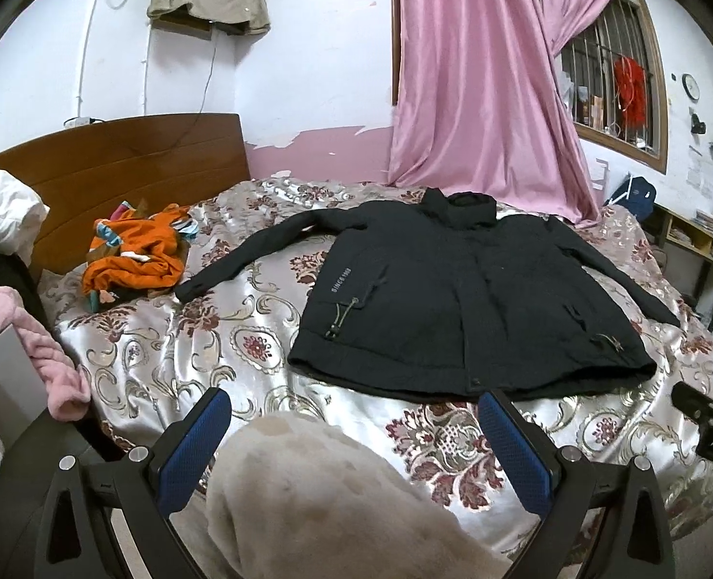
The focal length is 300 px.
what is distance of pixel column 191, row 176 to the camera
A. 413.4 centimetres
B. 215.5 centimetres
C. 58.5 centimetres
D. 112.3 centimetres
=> D
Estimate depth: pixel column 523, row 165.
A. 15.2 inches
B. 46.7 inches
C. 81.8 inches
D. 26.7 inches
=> B
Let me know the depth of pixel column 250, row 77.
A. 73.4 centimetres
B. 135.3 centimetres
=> B
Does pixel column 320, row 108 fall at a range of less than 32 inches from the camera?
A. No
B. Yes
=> A
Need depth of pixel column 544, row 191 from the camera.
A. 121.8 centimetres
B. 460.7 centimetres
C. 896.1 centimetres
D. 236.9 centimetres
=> A
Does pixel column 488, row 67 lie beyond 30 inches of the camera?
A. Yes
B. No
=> A
